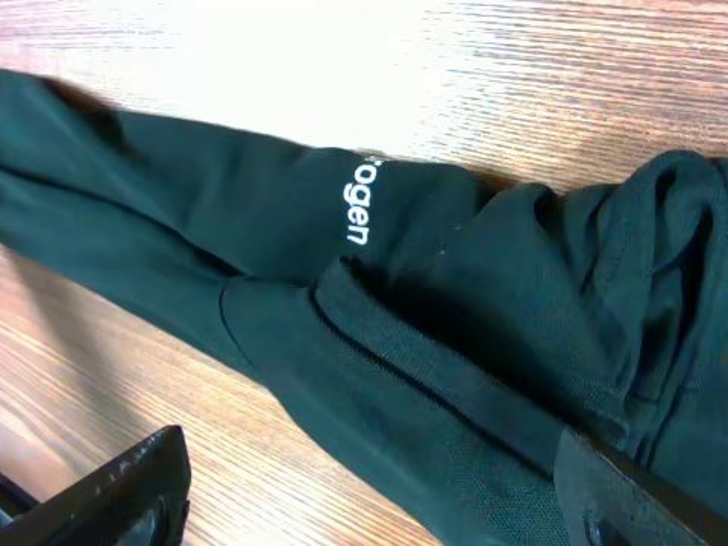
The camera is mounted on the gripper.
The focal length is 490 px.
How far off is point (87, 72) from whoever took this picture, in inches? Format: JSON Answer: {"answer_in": 11.6}
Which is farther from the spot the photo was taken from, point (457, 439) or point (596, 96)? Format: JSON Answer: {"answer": "point (596, 96)"}
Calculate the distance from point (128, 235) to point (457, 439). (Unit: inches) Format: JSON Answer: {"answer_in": 8.9}
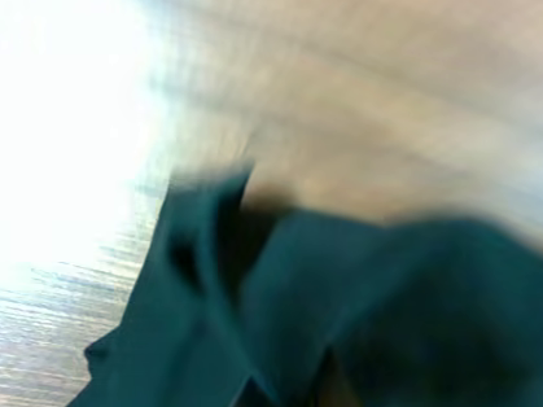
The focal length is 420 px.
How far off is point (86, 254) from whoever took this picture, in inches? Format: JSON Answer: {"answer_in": 8.3}
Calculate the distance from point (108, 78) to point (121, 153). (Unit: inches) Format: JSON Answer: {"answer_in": 1.5}
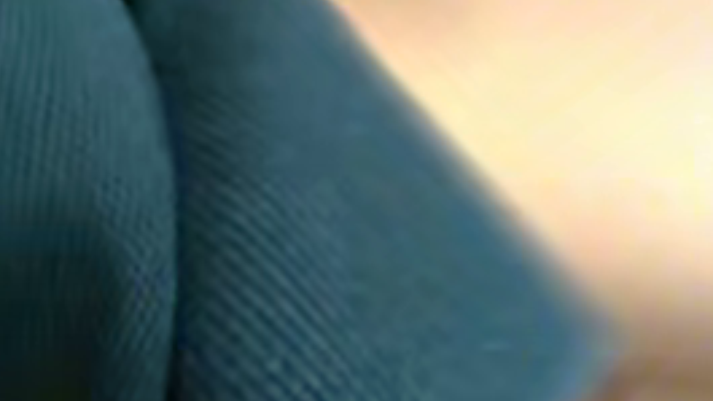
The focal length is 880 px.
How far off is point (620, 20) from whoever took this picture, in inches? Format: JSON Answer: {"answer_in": 18.8}
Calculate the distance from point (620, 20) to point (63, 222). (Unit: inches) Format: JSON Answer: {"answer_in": 15.6}
